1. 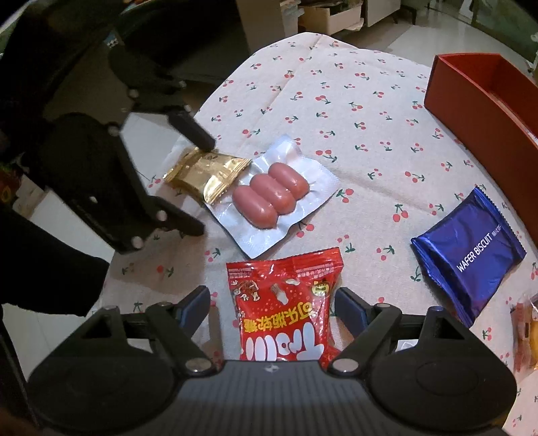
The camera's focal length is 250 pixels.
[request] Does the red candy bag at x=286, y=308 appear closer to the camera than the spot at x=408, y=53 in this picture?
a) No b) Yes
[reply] b
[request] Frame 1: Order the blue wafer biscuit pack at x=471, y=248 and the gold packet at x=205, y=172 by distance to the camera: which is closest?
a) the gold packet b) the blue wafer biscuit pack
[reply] b
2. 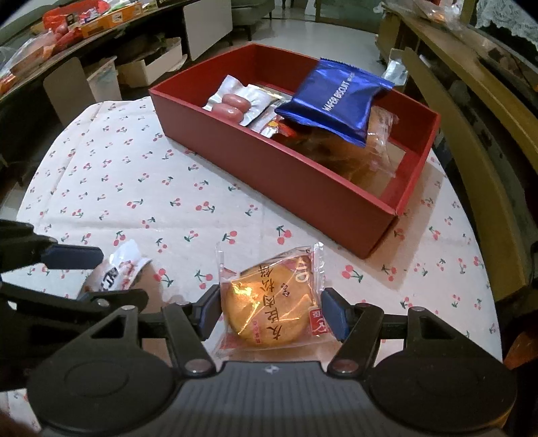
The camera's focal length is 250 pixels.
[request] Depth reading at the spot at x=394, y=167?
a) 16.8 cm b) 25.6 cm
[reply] b
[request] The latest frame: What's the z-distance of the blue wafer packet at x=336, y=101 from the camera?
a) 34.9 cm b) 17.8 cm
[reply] b
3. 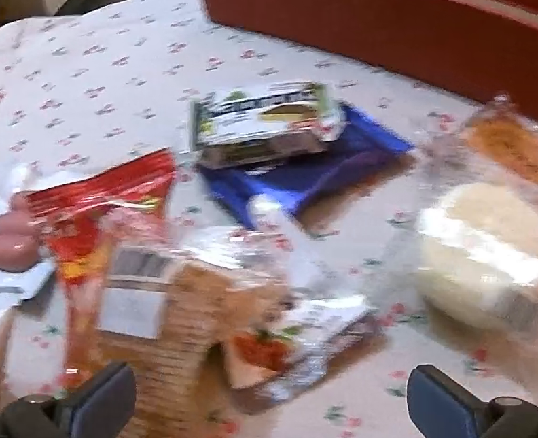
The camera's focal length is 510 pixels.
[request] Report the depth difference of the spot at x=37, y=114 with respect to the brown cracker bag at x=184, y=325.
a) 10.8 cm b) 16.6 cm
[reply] b
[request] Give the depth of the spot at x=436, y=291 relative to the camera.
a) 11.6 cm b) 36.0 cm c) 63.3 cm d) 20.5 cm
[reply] d
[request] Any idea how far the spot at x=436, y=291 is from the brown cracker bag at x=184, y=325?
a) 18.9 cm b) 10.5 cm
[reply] b
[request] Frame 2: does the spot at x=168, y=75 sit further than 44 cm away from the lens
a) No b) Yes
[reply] b
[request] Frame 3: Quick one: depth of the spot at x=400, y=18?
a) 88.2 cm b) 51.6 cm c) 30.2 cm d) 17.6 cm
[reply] c
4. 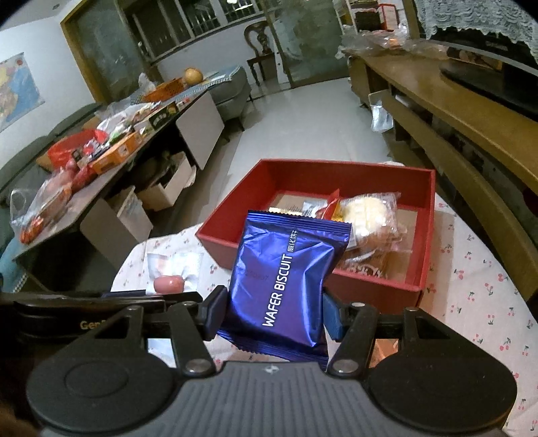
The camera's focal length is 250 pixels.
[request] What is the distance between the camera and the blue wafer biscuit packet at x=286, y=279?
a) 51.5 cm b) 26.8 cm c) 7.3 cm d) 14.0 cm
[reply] d
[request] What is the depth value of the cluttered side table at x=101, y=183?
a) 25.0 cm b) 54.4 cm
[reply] b
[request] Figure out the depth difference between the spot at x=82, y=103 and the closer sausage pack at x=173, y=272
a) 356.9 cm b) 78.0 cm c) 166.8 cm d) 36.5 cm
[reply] c
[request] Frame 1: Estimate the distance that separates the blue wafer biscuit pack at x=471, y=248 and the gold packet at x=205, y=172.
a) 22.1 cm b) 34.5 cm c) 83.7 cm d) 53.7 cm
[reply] a
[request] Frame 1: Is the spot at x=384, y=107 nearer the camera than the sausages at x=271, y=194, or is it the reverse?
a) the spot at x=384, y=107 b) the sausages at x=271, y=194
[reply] b
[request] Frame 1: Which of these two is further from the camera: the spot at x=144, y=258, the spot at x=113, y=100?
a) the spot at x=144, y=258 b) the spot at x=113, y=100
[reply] a
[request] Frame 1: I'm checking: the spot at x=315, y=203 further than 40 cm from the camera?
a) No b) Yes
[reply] a
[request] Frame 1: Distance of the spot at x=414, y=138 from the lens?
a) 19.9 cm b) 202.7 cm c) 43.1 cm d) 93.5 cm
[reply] a
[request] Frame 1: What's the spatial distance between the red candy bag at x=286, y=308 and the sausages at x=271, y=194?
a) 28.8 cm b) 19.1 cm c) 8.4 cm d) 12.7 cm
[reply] c
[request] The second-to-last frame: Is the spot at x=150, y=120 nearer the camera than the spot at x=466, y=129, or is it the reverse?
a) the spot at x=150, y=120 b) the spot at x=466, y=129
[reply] b
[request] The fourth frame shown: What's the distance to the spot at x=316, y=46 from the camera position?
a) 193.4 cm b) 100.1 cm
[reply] a
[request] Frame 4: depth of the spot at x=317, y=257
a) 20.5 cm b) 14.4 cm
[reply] b
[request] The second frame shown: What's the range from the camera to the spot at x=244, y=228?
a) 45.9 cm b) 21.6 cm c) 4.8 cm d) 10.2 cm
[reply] b
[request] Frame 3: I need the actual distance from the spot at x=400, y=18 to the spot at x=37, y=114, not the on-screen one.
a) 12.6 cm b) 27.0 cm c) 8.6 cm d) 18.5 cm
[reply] b
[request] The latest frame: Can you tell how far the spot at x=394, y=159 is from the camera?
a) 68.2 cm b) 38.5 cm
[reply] a
